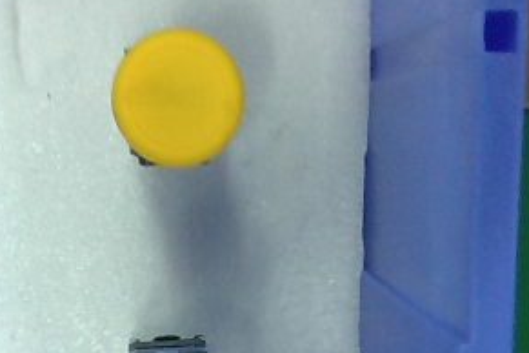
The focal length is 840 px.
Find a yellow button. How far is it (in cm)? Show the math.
Pixel: (177, 90)
Opposite edges: (179, 28), (179, 164)
Size in the image = 164 − 28 = 136 px
Physical size ≈ 3.9 cm
Depth = focal length × physical size / size in the image = 840 × 3.9 / 136 = 24.1 cm
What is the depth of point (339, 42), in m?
0.313
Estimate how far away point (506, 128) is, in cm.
21.6
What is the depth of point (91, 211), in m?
0.321
